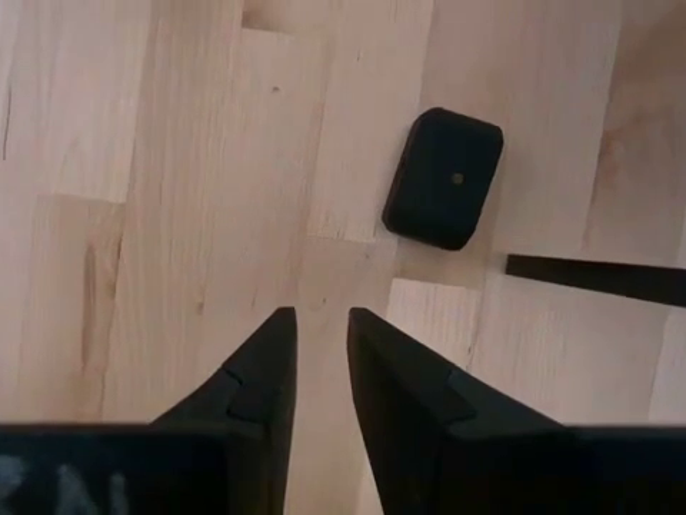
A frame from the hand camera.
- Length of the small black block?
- Approximately 6.3 centimetres
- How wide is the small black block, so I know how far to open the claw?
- Approximately 4.2 centimetres
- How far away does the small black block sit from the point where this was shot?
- Approximately 21.3 centimetres
